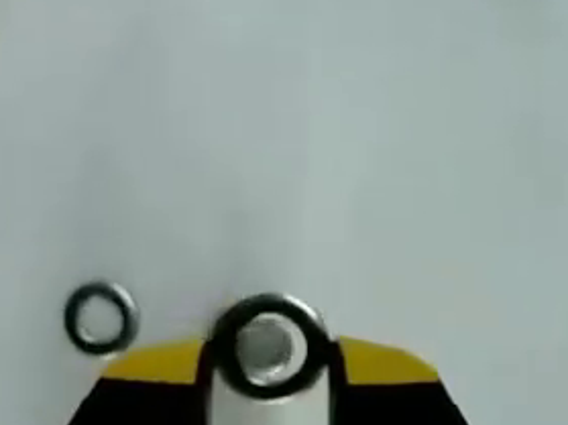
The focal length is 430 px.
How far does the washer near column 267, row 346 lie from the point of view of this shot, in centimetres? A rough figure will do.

12cm from the camera.

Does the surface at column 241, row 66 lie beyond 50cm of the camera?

no

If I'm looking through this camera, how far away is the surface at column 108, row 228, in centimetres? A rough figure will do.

About 20cm.

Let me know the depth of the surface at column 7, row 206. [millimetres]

About 185mm.

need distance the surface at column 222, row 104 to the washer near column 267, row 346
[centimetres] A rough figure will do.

14cm

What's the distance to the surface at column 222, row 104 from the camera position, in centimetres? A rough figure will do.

Close to 22cm.

